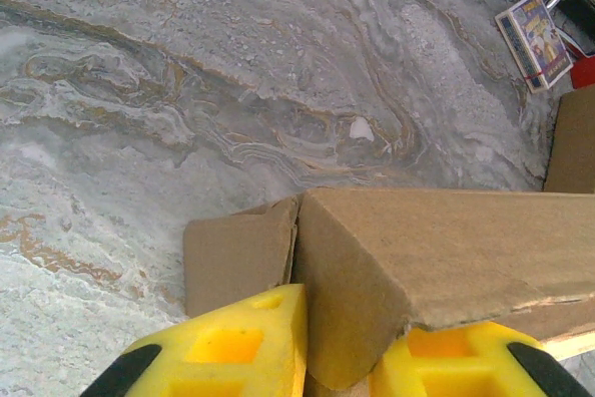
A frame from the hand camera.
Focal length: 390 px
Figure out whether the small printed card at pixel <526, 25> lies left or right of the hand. right
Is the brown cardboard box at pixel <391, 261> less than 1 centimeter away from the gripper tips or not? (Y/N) N
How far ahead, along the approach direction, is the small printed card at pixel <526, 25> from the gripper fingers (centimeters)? 33
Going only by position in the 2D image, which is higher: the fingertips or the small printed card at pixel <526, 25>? the small printed card at pixel <526, 25>
